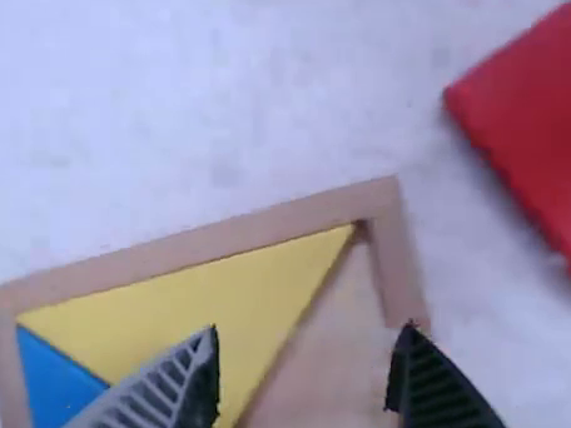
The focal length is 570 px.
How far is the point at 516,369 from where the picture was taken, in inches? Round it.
6

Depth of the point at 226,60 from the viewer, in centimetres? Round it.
15

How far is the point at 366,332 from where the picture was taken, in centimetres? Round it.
15

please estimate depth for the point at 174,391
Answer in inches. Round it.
4

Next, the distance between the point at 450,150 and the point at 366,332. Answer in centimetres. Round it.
5

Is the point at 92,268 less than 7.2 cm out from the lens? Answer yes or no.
no

